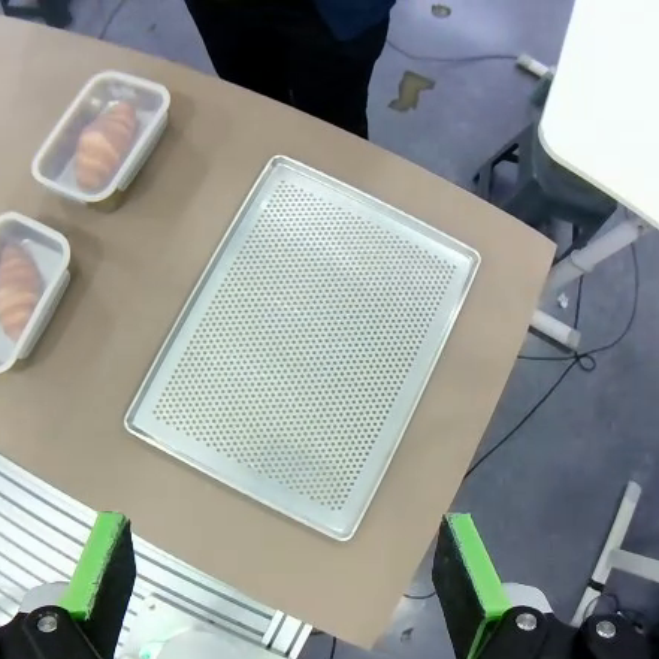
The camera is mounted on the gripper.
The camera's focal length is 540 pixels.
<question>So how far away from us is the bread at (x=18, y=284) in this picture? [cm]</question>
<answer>Approximately 64.3 cm.</answer>
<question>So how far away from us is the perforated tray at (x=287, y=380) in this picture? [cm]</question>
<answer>Approximately 65.4 cm.</answer>
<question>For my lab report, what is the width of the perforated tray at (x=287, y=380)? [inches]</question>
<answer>I'd say 12.0 in.</answer>
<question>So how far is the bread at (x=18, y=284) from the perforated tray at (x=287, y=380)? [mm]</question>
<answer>Somewhere around 373 mm.</answer>
